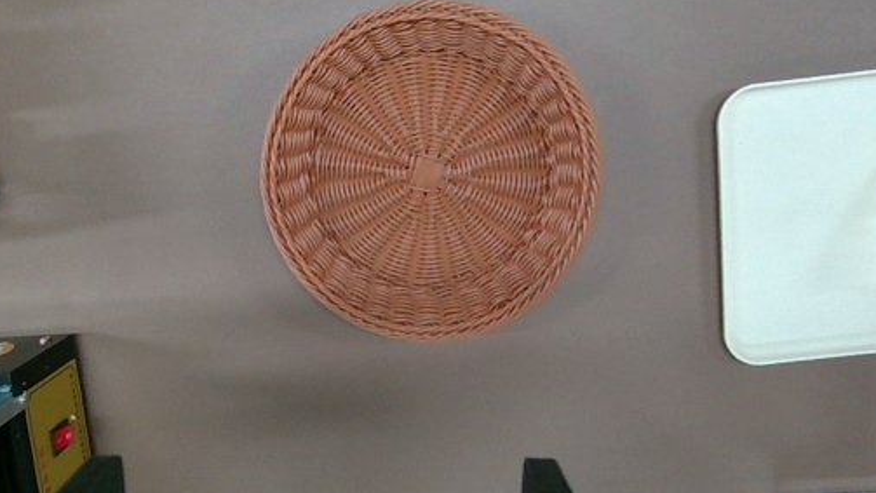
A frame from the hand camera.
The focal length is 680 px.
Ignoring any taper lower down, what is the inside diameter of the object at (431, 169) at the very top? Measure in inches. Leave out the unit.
11
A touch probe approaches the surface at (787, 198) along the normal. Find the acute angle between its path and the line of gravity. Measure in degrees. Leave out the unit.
0
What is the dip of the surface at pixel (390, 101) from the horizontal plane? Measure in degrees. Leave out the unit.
2
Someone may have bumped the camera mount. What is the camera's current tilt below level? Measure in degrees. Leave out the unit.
80
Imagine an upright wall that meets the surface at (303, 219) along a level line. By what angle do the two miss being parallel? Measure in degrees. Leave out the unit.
37
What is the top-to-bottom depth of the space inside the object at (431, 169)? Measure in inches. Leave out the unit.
2
